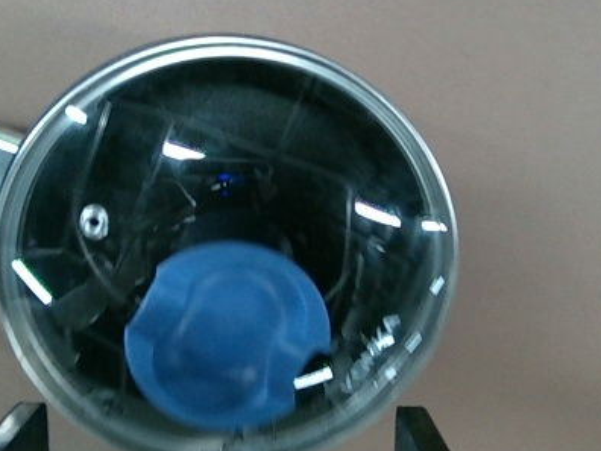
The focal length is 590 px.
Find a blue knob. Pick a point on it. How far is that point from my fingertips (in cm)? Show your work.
Where the fingertips would meet: at (224, 417), depth ≈ 16.4 cm
Blue knob: at (222, 330), depth ≈ 17.3 cm
Ahead = object depth - fingertip depth = 17.3 - 16.4 = 0.9 cm
Right of the fingertips ≈ -0.1 cm
Down from the fingertips ≈ -2.3 cm
Distance = √(ahead² + right² + down²) = √(0.9² + (-0.1)² + (-2.3)²) = 2.5 cm
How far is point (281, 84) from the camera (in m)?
0.206
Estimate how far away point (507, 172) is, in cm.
30.7
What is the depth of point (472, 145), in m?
0.302
